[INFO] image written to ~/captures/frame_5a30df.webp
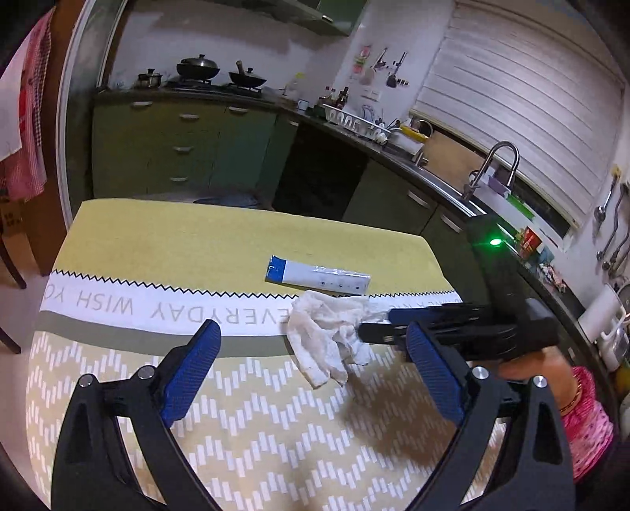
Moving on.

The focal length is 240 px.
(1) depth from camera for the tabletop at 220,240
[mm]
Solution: 282
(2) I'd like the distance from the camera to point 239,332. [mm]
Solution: 211
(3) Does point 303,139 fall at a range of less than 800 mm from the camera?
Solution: no
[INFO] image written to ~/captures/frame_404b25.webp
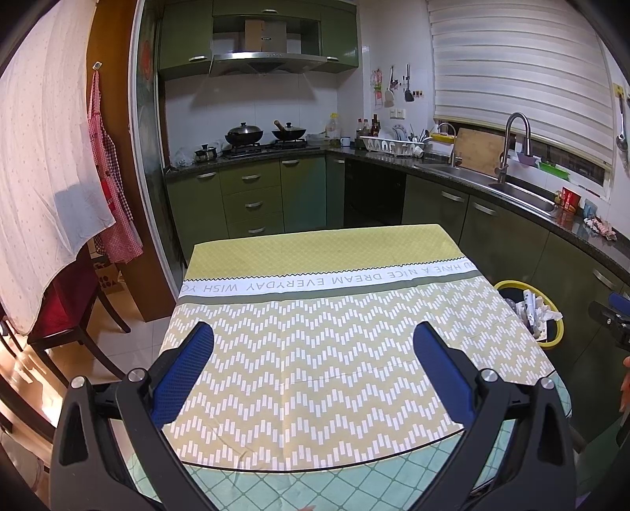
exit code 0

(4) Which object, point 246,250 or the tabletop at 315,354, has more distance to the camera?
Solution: point 246,250
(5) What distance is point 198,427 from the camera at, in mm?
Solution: 200
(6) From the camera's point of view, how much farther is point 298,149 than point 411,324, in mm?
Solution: 1454
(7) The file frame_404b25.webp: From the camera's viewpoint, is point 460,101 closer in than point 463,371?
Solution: no
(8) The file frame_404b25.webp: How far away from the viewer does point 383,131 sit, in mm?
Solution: 1758
